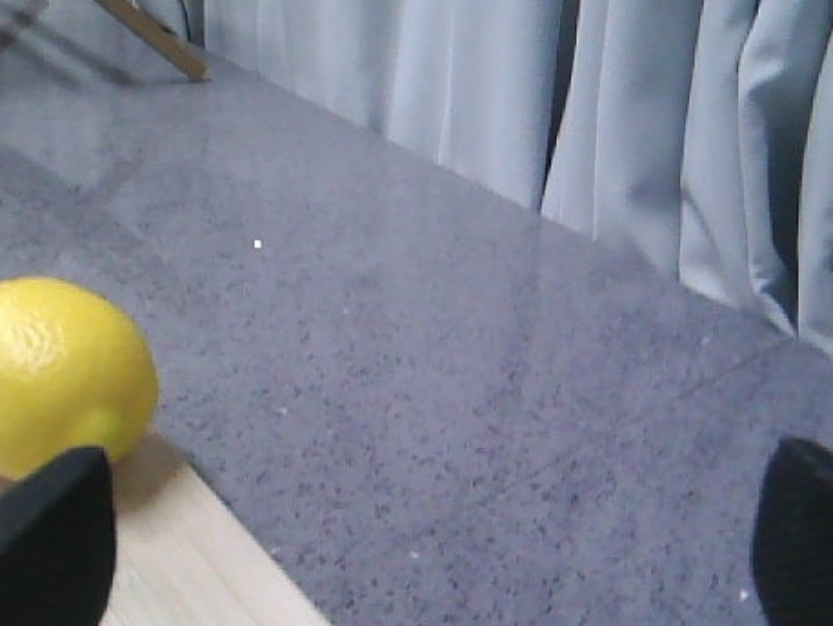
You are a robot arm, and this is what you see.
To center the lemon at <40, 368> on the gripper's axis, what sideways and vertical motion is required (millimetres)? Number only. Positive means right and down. [-126, 58]
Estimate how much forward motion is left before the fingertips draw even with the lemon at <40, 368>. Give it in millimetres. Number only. 153
